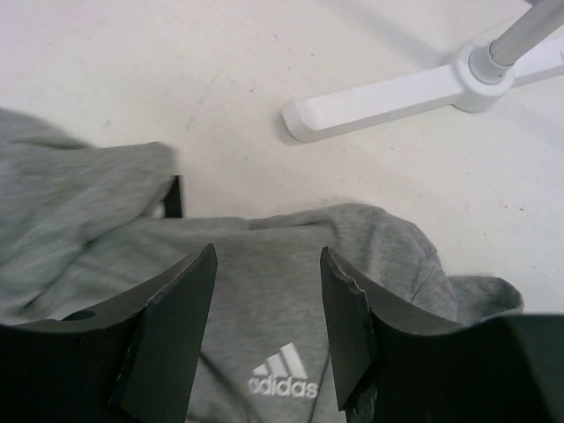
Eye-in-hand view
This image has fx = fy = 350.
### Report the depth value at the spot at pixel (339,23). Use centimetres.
31.7

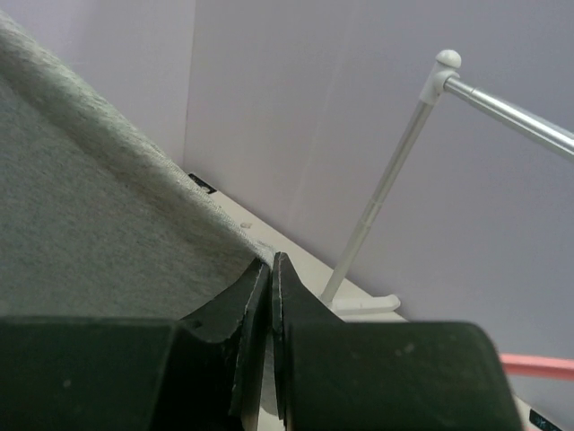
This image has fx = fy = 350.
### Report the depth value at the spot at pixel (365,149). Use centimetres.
70.9

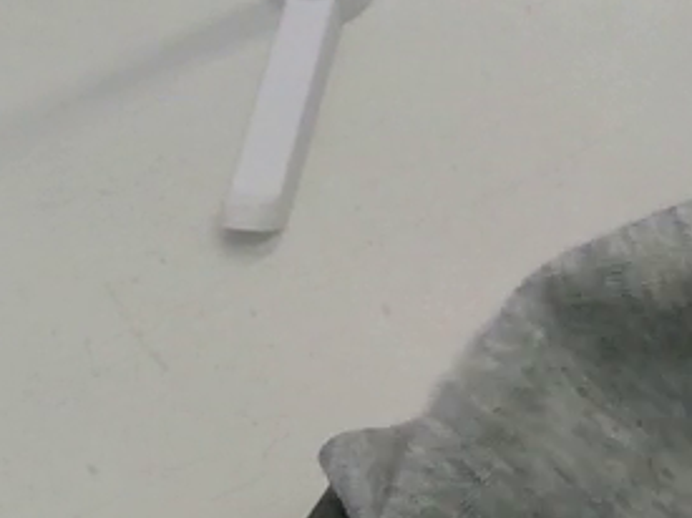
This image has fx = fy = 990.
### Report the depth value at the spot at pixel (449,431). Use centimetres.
12.3

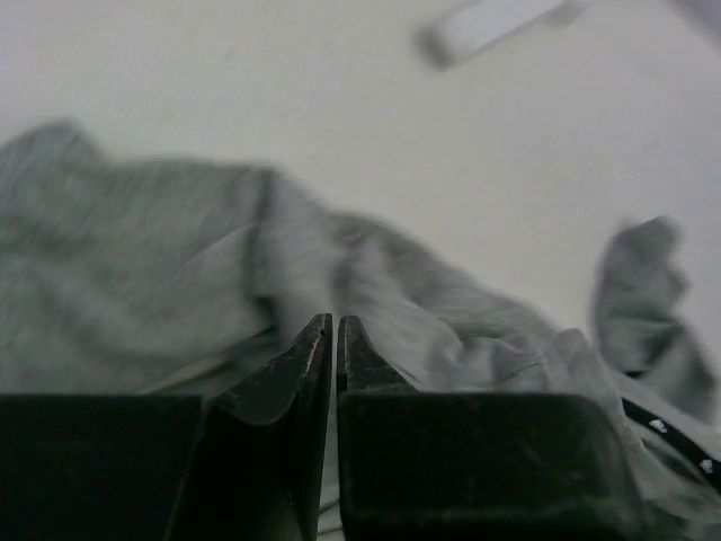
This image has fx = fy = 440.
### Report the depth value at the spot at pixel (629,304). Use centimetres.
32.6

